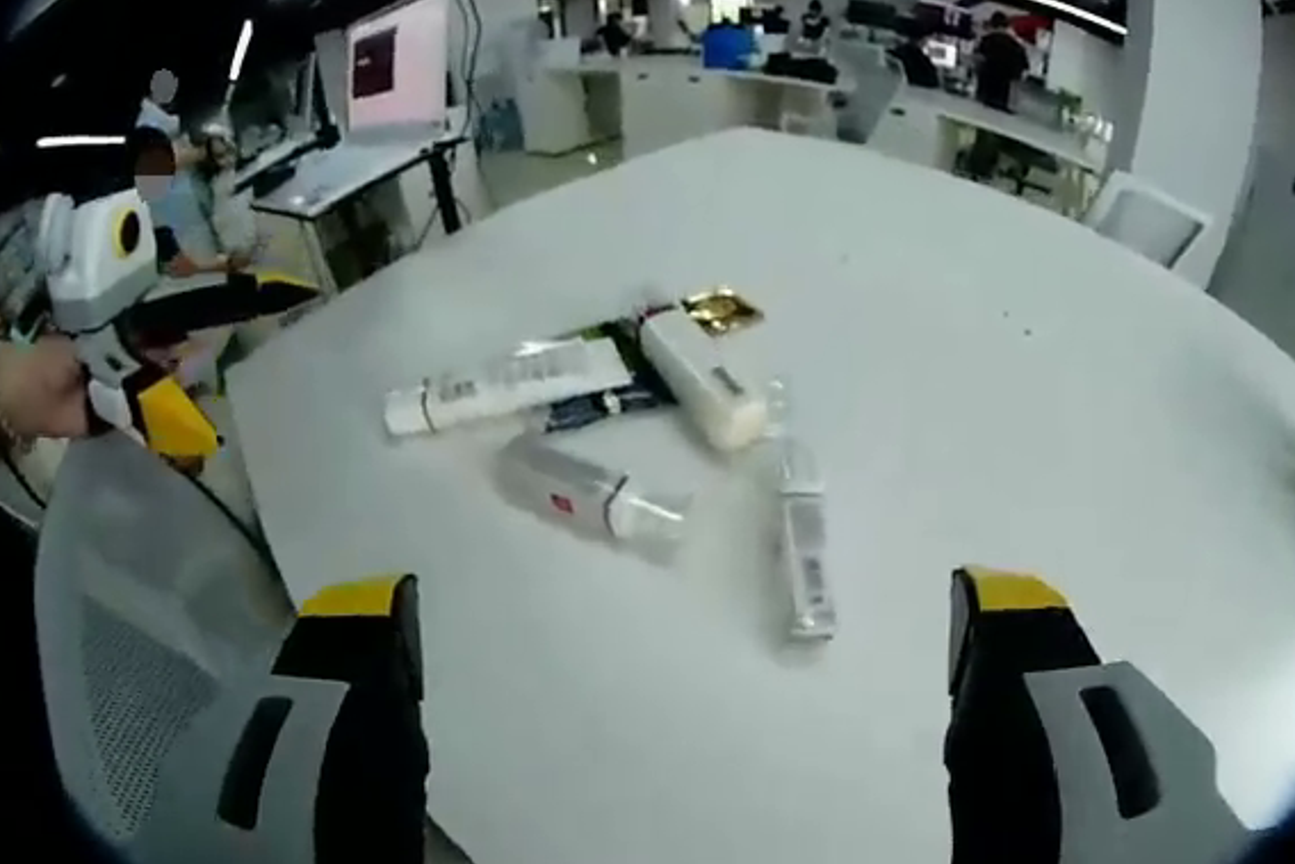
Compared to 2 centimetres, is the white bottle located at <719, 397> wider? yep
